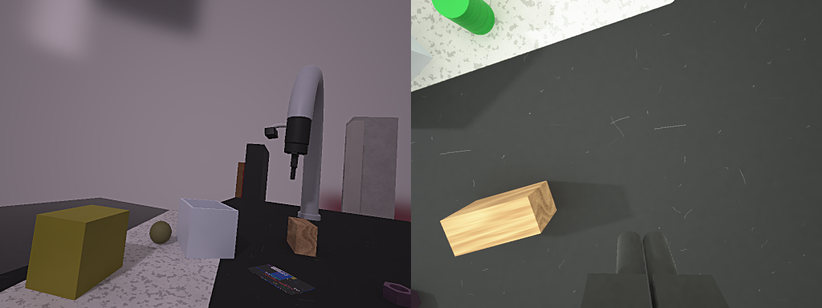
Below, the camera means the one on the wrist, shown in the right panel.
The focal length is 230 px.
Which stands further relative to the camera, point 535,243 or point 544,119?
point 535,243

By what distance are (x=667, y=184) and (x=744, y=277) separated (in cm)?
16.5

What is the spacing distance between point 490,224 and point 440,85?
17.8 centimetres

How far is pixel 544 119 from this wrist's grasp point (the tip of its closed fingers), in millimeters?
197

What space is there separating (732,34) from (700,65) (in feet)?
0.153

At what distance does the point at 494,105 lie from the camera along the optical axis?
0.893ft

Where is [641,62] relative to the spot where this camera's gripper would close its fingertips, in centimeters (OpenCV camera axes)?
(1.5, -15.5, 13.2)

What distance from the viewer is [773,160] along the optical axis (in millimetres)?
277

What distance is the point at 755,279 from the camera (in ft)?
0.988

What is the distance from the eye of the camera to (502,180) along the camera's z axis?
0.937ft

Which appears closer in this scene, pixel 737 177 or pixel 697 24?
pixel 697 24

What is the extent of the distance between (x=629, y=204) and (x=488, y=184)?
180mm

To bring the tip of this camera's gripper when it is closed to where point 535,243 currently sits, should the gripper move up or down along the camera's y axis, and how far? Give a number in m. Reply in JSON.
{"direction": "down", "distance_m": 0.068}

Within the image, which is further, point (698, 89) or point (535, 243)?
point (535, 243)

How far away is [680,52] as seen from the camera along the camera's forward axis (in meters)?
0.260

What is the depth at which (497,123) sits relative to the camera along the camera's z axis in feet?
0.903

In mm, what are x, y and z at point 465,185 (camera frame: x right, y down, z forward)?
(-191, 40, 288)

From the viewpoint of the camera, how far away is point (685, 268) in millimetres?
300

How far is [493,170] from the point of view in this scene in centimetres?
28.4

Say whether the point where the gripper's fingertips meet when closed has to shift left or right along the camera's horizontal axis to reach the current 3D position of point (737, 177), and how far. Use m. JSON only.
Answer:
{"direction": "right", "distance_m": 0.135}

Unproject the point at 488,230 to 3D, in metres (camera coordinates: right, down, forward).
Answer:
(-0.131, 0.078, 0.232)

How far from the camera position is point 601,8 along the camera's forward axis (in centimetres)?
25.3

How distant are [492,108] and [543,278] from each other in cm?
23.0

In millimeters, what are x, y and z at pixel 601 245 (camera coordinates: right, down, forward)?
(-20, 121, 297)

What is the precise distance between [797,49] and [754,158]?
13.1 centimetres
